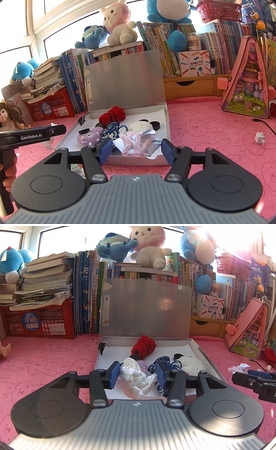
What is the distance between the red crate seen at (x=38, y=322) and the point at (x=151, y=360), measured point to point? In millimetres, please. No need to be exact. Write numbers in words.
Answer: four hundred twenty-one millimetres
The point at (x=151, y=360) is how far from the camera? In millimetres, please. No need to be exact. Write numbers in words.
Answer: three hundred fifty-two millimetres
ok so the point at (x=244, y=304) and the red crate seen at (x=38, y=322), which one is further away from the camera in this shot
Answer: the point at (x=244, y=304)
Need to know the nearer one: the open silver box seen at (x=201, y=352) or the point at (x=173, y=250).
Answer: the open silver box seen at (x=201, y=352)
